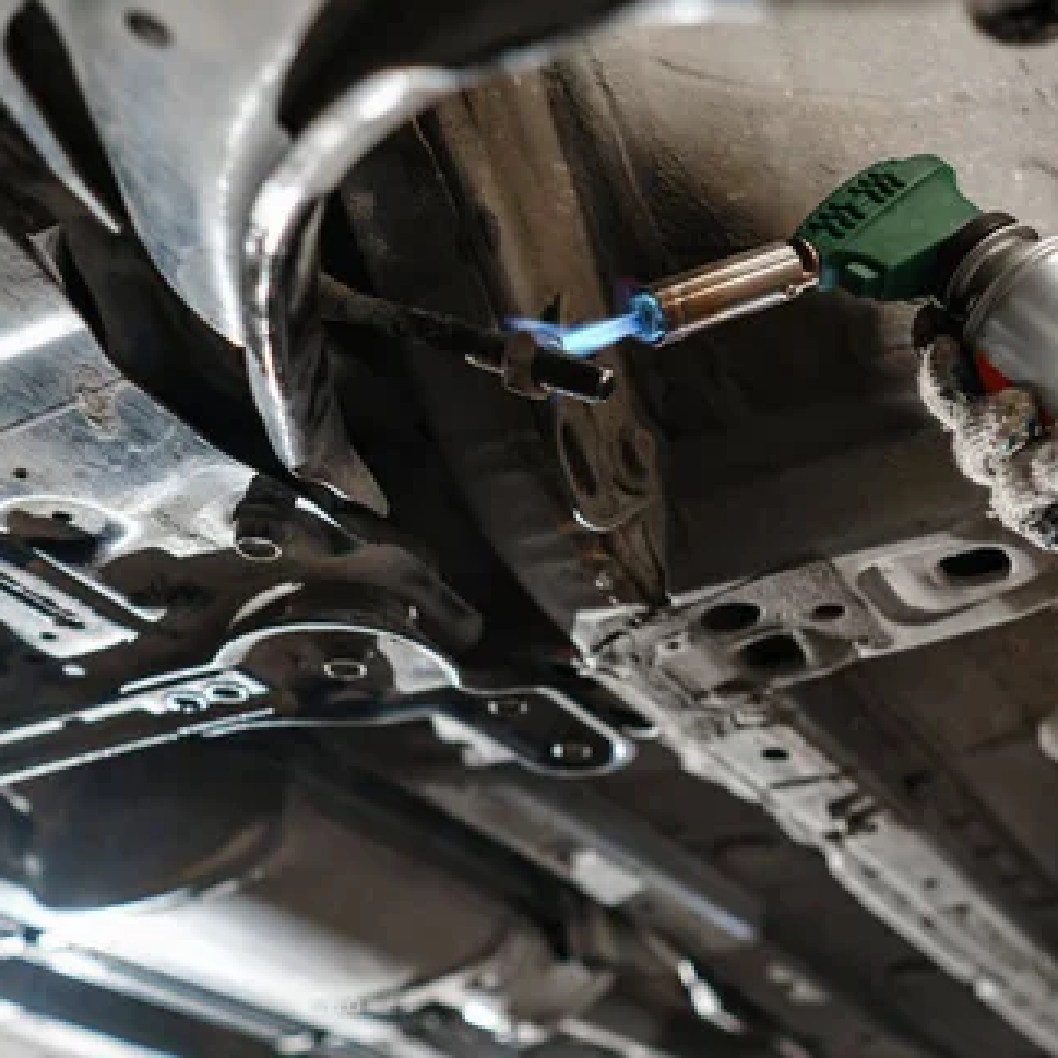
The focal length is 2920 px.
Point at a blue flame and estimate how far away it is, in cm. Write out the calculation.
Pixel: (587, 332)
Opposite edges: (512, 329), (643, 329)
Size in pixels = 643 - 512 = 131 px
Actual size ≈ 6.0 cm
Depth = focal length · actual size / size in pixels = 2920 · 6.0 / 131 = 133.7 cm
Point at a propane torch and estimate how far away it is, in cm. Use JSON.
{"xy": [987, 296], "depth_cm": 125.7}
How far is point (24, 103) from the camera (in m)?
1.130
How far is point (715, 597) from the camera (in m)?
1.458
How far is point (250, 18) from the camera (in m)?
1.052
